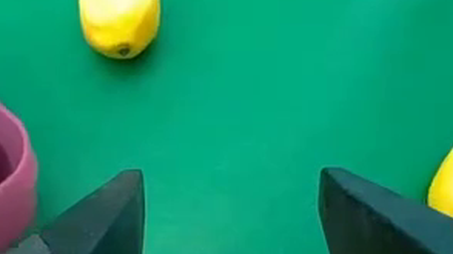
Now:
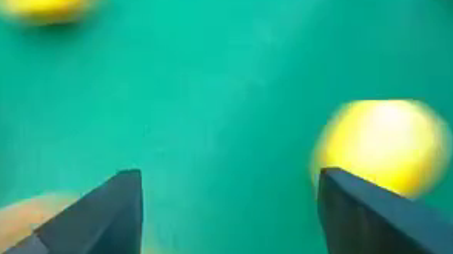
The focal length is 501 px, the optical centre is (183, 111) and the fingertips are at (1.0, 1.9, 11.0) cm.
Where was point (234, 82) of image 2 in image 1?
[316, 112]
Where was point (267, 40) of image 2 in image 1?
[349, 64]
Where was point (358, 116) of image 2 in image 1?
out of view
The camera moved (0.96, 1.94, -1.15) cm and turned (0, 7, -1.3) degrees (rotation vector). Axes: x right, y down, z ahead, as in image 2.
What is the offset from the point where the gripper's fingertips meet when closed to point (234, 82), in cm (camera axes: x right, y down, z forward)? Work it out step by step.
In image 1: (316, 112)
Lens distortion: small
Without the rotation = (316, 112) rotated by (0, -7, 1.3) degrees = (252, 114)
Parallax in y = 114 − 82 = 32 px
Pixels from centre = 114 − 111 = 3 px
Depth = (focal length × move down − pixels from centre × move ahead) ÷ parallax = (501 × 1.94 − 3 × (-1.15)) ÷ 32 = (971.94 − (-3.45)) ÷ 32 = 975.39 ÷ 32 = 30.5 cm
Right of the camera = (x − centre x) × depth ÷ focal length = (234 − 183) × 30.5 ÷ 501 = 3.1 cm
Down from the camera = (y − centre y) × depth ÷ focal length = (82 − 111) × 30.5 ÷ 501 = -1.8 cm
From the fingertips = (right, down, depth) − fingertips = (3.1, -1.8, 30.5) − (1.0, 1.9, 11.0) = (2.1, -3.7, 19.5) cm
Would closing now pinch that exact spot? no
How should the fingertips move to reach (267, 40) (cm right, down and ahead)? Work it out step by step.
In image 1: (349, 64)
Lens distortion: small
Without the rotation = (349, 64) rotated by (0, -7, 1.3) degrees = (284, 68)
Parallax in y = 68 − 40 = 28 px
Pixels from centre = 68 − 111 = -43 px
Depth = (focal length × move down − pixels from centre × move ahead) ÷ parallax = (501 × 1.94 − (-43) × (-1.15)) ÷ 28 = (971.94 − 49.45) ÷ 28 = 922.49 ÷ 28 = 32.9 cm
Right of the camera = (x − centre x) × depth ÷ focal length = (267 − 183) × 32.9 ÷ 501 = 5.5 cm
Down from the camera = (y − centre y) × depth ÷ focal length = (40 − 111) × 32.9 ÷ 501 = -4.7 cm
From the fingertips = (right, down, depth) − fingertips = (5.5, -4.7, 32.9) − (1.0, 1.9, 11.0) = (4.5, -6.6, 21.9) cm
Would closing now pinch that exact spot? no
